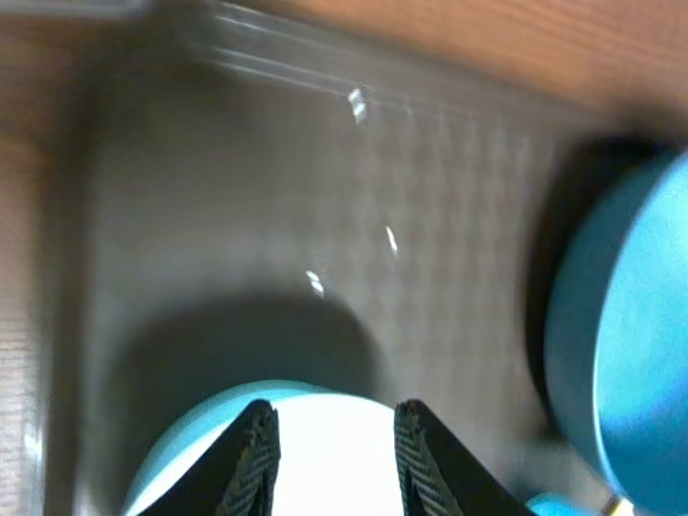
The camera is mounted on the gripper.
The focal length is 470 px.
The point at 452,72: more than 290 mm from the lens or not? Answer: Nope
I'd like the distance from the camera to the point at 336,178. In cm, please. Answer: Somewhere near 19 cm.
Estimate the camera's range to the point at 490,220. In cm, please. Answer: 23 cm.
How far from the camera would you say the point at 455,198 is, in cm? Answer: It's about 22 cm away.
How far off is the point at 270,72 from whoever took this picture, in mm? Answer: That's 172 mm.
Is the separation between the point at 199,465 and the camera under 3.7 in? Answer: Yep
